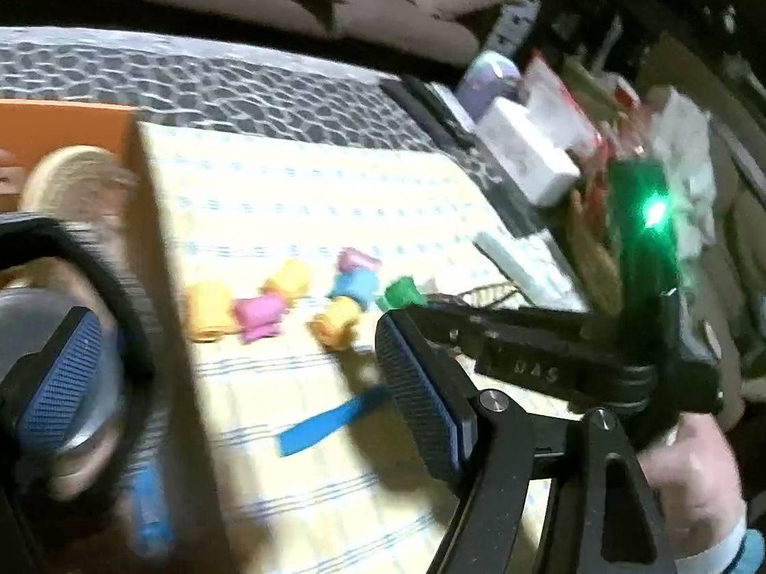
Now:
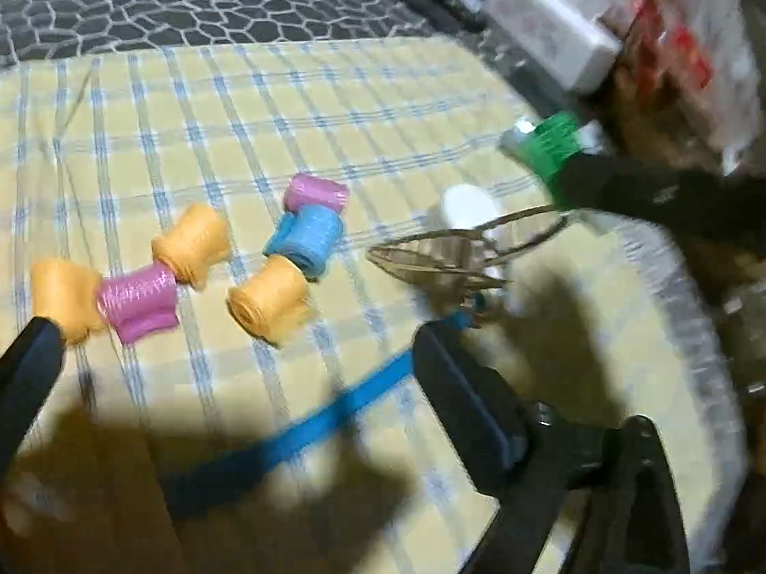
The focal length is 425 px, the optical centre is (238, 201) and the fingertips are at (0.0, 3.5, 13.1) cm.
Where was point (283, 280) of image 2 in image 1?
[351, 311]
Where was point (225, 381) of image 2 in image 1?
[311, 373]
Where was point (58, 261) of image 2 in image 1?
[212, 283]
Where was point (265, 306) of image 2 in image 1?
[340, 326]
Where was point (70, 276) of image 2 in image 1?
[221, 294]
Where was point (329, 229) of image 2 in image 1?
[371, 285]
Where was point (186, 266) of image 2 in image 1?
[285, 297]
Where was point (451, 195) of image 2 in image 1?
[440, 273]
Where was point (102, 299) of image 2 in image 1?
[233, 312]
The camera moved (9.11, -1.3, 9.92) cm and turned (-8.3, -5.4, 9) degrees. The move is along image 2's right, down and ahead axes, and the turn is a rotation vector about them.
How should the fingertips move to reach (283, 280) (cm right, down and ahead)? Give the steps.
Match in image 1: (351, 311)
Lens distortion: small
With the camera's turn undone = (351, 311) rotated by (8.3, 5.4, -9) degrees = (403, 228)
Shift in x = 403 - 283 = 120 px
Pixels from centre = 403 - 238 = 165 px
Depth = (focal length × move right - pixels from centre × move ahead) / shift = (425 × 9.11 - 165 × 9.92) / 120 = (3871.75 - 1636.8) / 120 = 2234.95 / 120 = 18.6 cm
Right of the camera = (x - centre x) × depth / focal length = (283 - 238) × 18.6 / 425 = 2.0 cm
Down from the camera = (y - centre y) × depth / focal length = (280 - 201) × 18.6 / 425 = 3.5 cm
From the fingertips = (right, down, depth) - fingertips = (2.0, 3.5, 18.6) - (0.0, 3.5, 13.1) = (2.0, 0.0, 5.5) cm
Is that point where the fingertips would close? no
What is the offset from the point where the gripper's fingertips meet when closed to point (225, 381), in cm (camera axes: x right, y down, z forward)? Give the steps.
Match in image 1: (311, 373)
Lens distortion: small
With the camera's turn undone = (311, 373) rotated by (8.3, 5.4, -9) degrees = (370, 292)
Shift in x = 370 - 225 = 145 px
Pixels from centre = 370 - 238 = 132 px
Depth = (focal length × move right - pixels from centre × move ahead) / shift = (425 × 9.11 - 132 × 9.92) / 145 = (3871.75 - 1309.44) / 145 = 2562.31 / 145 = 17.7 cm
Right of the camera ≈ -0.6 cm
Down from the camera ≈ 8.0 cm
From the fingertips = (right, down, depth) - fingertips = (-0.6, 8.0, 17.7) - (0.0, 3.5, 13.1) = (-0.6, 4.5, 4.6) cm
Is that point where the fingertips would close? no
